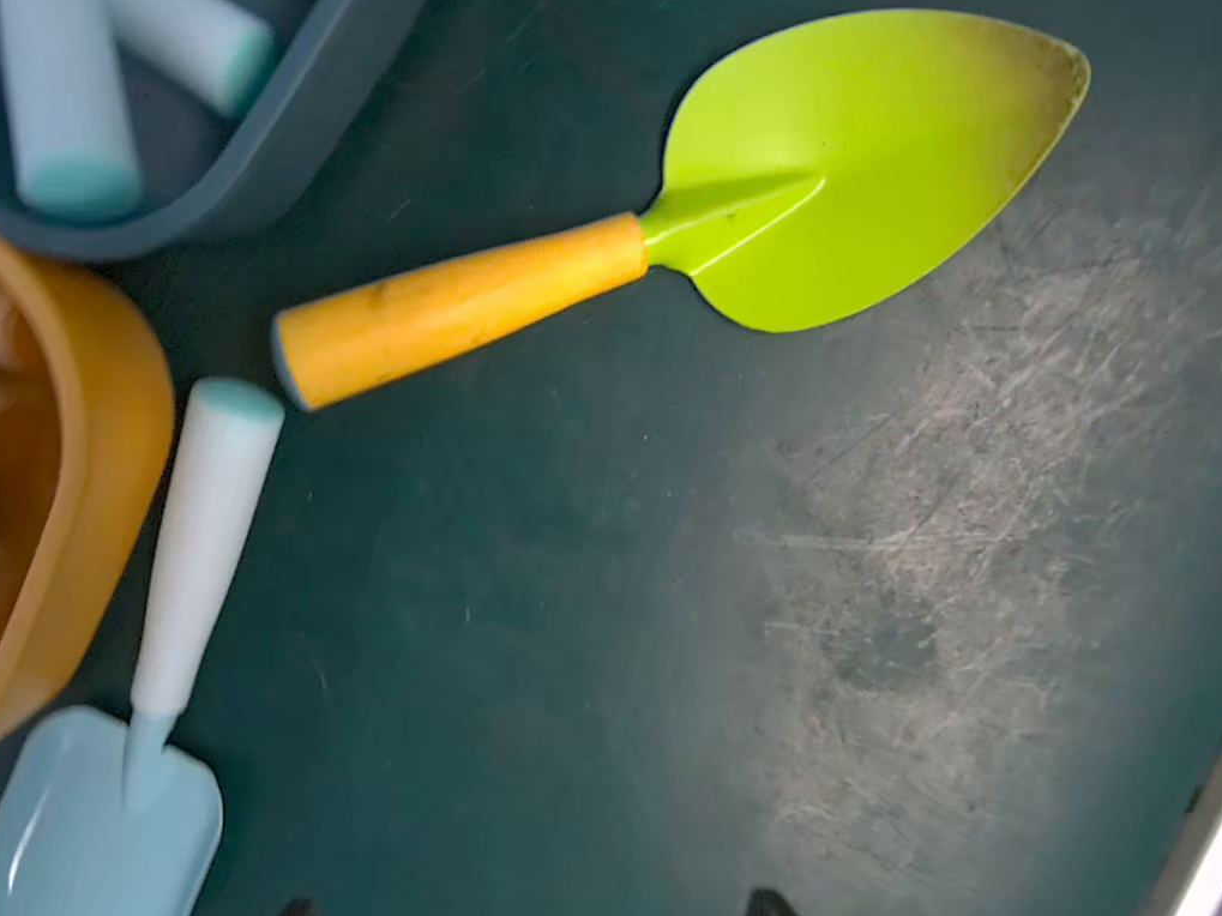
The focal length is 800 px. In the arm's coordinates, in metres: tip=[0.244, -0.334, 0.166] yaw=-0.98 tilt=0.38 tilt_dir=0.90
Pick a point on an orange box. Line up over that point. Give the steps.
Orange box: at (124, 469)
Going straight down, the gripper lands at: (592, 545)
Gap right in the picture ≈ -0.119 m
Gap up in the picture ≈ 0.028 m
Picture right, in the arm's axes = (cos(yaw), sin(yaw)) = (cos(-0.98), sin(-0.98)) = (0.557, -0.830)
Picture up, in the arm's axes = (-sin(yaw), cos(yaw)) = (0.830, 0.557)
Move = gap right × picture right + gap up × picture up = -0.119 × (0.557, -0.830) + 0.028 × (0.830, 0.557) = (-0.043, 0.114) m
Goal = tip + move = (0.244, -0.334) + (-0.043, 0.114) = (0.201, -0.220) m
Length of the move = √((-0.043)² + 0.114²) = 0.122 m
Lined up before the move (within 0.02 m)? 0.122 ≥ 0.02, so no
